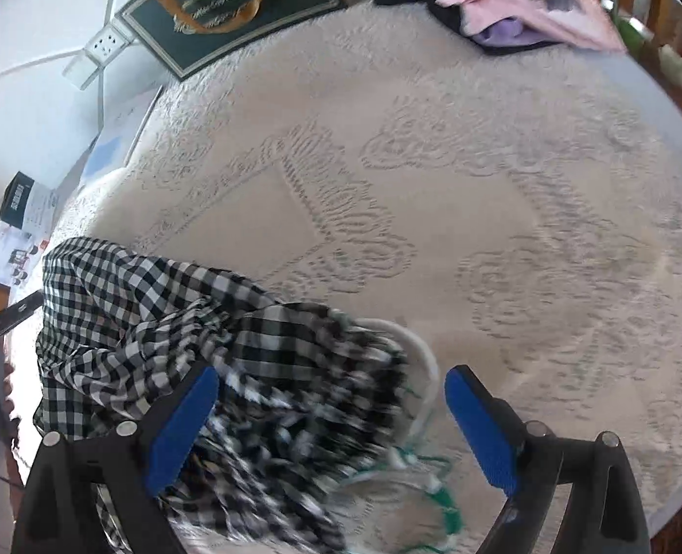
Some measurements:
**Measure the straight-line distance from point 126,188 to point 268,345.
A: 6.6 cm B: 30.9 cm C: 3.0 cm D: 14.2 cm**
B

**How far away from the viewer does point 126,188 sit?
A: 29.9 cm B: 16.6 cm**
A

**Calculate the distance from point 95,125 to point 515,89.
A: 86.8 cm B: 129.5 cm**
A

**Give the depth of point 515,89 relative to the camera.
A: 9.7 cm B: 18.6 cm**
B

**From where this photo was taken, how far away is point 322,383?
A: 7.7 cm B: 15.5 cm**
B

**In terms of depth, which comes first from the camera: point 261,217 or point 386,254?
A: point 386,254 B: point 261,217**
A

**Distance of point 268,345 from the lens?
A: 16.4 cm B: 10.5 cm C: 6.8 cm D: 25.5 cm**
A

